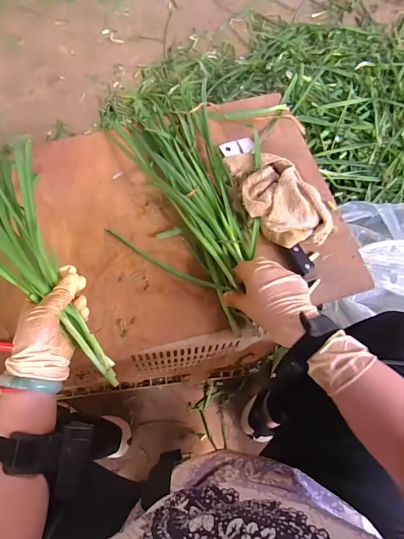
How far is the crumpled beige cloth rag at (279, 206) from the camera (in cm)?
51.3
